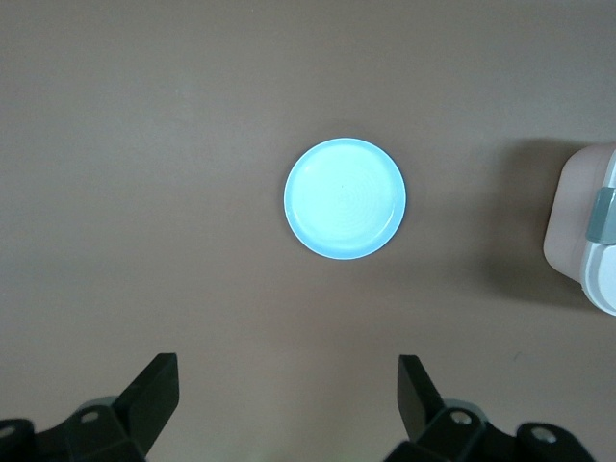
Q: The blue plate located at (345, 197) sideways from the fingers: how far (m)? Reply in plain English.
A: Roughly 0.063m to the right.
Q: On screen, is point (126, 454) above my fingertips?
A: No.
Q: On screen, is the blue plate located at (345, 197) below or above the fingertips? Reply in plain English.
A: The blue plate located at (345, 197) appears above the fingertips in the photo.
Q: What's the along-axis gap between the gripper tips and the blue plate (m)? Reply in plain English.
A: About 0.431m along the axis.
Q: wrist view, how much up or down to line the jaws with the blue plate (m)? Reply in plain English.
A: Jog 0.084m up.
